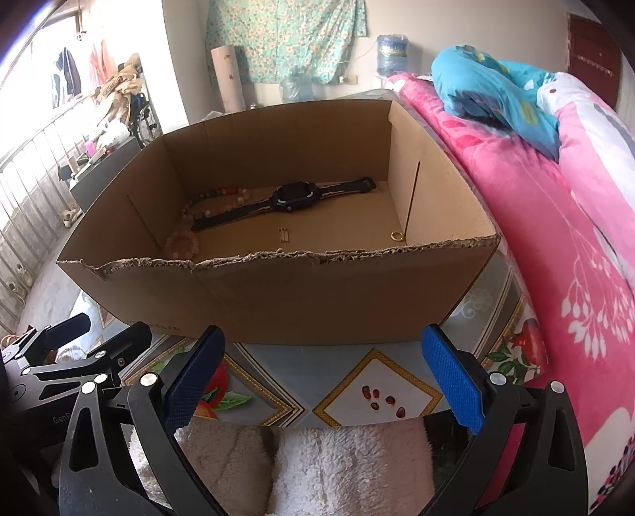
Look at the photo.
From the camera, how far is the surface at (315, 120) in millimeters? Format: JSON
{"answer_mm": 243}

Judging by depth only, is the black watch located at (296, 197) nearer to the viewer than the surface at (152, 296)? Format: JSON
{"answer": false}

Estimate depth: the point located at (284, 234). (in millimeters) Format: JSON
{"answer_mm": 257}

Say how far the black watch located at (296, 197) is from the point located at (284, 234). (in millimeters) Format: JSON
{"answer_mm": 50}

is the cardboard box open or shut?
It's open at the top.

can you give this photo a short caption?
A few accessories lie in a cardboard box between two black grippers, beside a bed.

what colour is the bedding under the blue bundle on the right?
It's mostly pink with white patterns.

